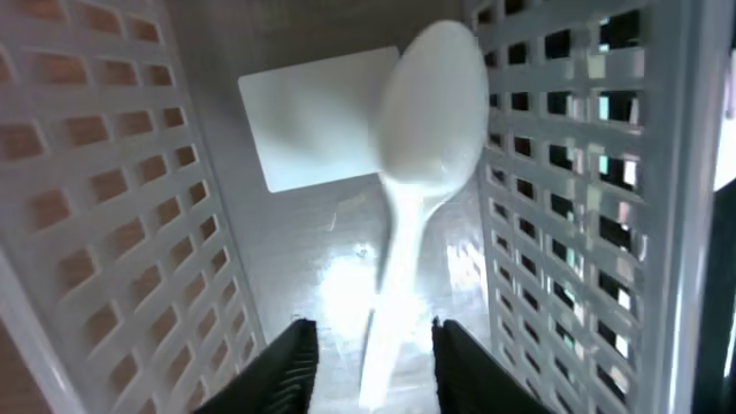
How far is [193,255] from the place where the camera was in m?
0.124

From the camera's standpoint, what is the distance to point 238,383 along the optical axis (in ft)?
0.202

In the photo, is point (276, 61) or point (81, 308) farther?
point (276, 61)

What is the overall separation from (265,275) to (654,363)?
0.133 meters

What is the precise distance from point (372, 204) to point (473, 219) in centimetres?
4.4

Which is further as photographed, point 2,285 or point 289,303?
point 289,303

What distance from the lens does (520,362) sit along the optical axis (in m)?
0.148

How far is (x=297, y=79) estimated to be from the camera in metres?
0.138

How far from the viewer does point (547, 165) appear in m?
0.102

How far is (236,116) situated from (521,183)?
0.341ft

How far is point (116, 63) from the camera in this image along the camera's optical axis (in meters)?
0.100

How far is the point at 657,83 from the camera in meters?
0.062

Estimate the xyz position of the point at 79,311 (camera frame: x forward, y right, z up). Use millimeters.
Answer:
(77, -61, -22)

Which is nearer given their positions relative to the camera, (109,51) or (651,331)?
(651,331)

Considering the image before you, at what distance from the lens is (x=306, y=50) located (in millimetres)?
135

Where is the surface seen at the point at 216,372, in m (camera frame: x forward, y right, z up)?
(0.127, -0.053, -0.056)

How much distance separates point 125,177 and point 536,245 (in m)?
0.120
